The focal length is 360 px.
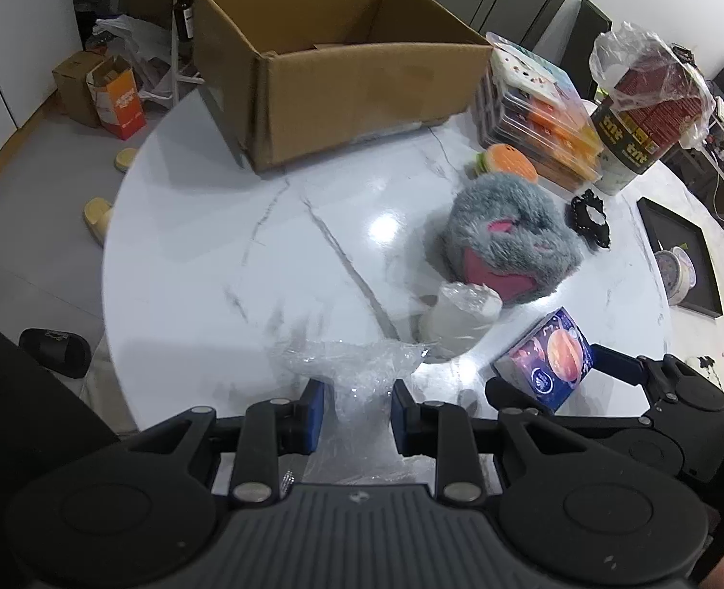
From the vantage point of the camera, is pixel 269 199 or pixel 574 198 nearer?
pixel 269 199

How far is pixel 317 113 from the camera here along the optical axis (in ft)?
0.662

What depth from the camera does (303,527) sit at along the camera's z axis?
0.050 meters

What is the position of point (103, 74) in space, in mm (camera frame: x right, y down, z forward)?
(-831, -719, 759)

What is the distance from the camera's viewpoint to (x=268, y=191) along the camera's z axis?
0.237 meters

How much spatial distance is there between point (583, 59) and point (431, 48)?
1461 mm

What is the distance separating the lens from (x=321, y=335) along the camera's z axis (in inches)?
8.13

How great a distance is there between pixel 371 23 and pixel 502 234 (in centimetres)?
29.1

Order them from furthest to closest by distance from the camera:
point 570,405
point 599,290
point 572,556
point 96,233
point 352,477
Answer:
point 96,233 > point 599,290 > point 570,405 > point 352,477 > point 572,556

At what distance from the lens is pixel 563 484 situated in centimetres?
5.5

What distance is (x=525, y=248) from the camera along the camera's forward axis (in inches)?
7.77

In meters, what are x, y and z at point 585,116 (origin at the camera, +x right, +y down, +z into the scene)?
(0.259, -0.207, 0.316)

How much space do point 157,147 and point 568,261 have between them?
310mm

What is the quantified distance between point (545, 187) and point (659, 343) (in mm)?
215

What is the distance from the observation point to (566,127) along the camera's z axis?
29.0 centimetres

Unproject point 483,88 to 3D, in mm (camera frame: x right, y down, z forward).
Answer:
(134, -227, 331)

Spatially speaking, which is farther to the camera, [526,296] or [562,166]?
[562,166]

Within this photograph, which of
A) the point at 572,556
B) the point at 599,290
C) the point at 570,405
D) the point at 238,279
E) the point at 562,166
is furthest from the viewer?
the point at 562,166

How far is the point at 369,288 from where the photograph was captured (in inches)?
8.91

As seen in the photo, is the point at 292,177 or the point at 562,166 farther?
the point at 562,166

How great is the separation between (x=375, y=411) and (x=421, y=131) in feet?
0.856

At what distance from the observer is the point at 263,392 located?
0.185 metres

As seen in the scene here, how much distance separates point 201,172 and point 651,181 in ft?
4.688
